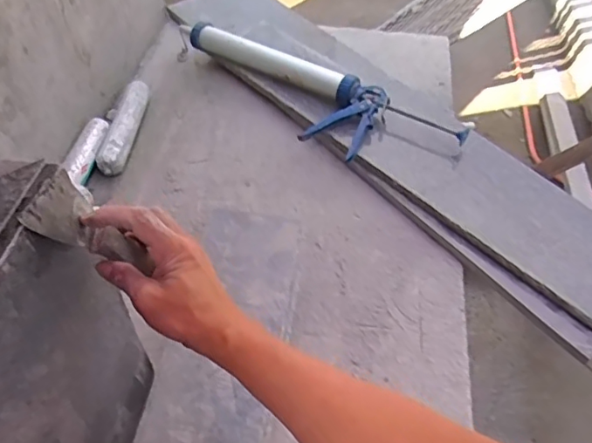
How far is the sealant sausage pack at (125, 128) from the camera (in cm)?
110.9
